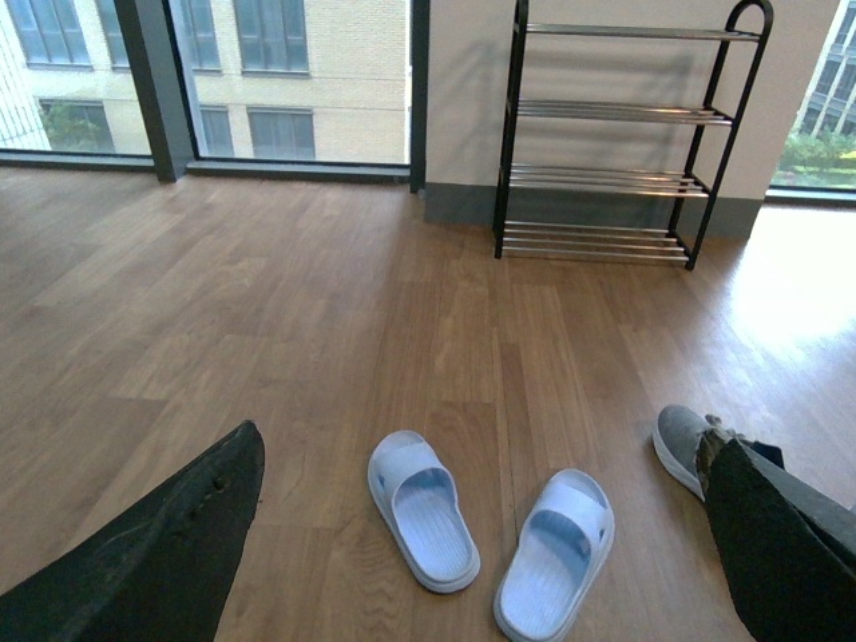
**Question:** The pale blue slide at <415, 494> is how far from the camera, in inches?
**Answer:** 26.1 inches.

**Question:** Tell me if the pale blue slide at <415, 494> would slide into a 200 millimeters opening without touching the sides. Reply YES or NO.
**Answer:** YES.

